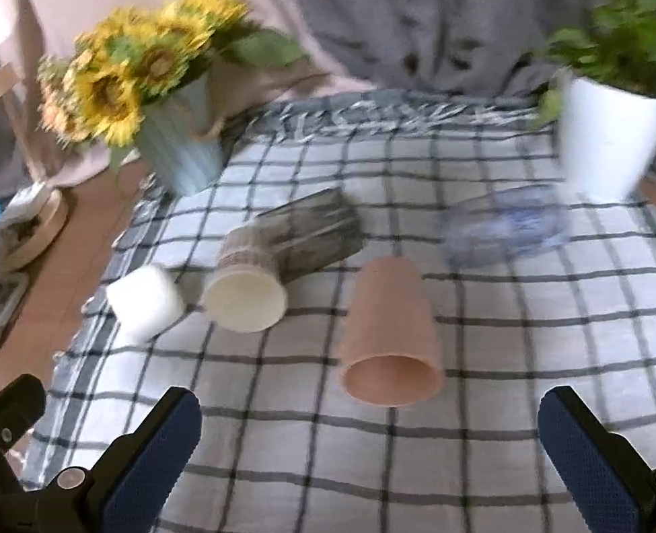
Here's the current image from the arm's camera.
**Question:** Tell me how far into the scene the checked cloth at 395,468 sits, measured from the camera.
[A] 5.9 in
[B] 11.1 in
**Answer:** [B]

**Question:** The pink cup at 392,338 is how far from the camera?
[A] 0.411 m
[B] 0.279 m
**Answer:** [B]

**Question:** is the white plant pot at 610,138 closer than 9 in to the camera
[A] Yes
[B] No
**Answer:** [B]

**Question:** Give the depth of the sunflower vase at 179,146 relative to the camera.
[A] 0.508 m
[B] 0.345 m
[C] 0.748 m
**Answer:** [A]

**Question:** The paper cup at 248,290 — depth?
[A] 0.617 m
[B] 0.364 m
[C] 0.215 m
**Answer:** [B]

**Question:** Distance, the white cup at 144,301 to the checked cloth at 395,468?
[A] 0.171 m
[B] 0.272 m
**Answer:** [B]

